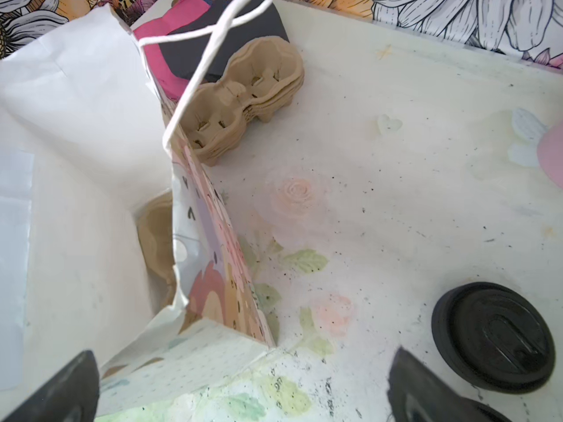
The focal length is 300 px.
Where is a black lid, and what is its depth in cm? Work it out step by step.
Position in the image: (489, 329)
Endpoints: (469, 381), (519, 295)
Apparent size = √((519 − 469)² + (381 − 295)²) = 99 px
Physical size ≈ 8.8 cm
Distance = focal length × physical size / apparent size = 300 × 8.8 / 99 = 26.7 cm
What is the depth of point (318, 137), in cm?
43.9
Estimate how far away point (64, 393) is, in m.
0.076
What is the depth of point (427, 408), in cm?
7.3
